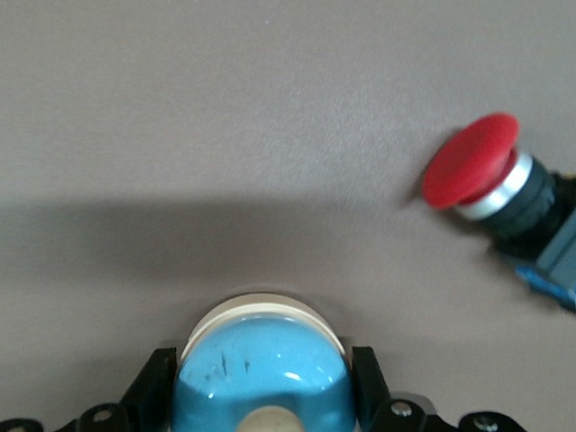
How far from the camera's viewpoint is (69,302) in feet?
0.524

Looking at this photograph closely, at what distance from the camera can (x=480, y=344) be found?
16.8 cm

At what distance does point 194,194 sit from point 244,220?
2.0 centimetres

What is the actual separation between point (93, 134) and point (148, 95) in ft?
0.080

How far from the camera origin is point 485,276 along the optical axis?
6.55 inches

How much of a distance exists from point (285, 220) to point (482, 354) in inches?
3.64

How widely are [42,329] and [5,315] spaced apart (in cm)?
1.4

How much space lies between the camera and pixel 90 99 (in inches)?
6.15

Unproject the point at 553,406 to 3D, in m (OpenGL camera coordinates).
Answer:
(0.104, -0.075, -0.170)

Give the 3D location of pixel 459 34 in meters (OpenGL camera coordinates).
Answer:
(0.064, 0.068, -0.161)

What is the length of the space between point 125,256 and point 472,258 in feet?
0.425

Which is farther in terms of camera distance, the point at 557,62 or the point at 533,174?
the point at 557,62

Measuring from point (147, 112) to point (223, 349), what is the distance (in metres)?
0.088

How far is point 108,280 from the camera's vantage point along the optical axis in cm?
16.0

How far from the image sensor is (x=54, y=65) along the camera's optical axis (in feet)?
0.508

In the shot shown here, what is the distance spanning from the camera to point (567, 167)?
166 mm

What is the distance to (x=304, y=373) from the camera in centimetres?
12.7

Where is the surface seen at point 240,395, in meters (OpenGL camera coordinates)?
(-0.014, -0.051, -0.124)

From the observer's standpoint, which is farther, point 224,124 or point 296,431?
point 224,124

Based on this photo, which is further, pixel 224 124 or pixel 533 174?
pixel 224 124

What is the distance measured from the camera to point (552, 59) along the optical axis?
163 mm
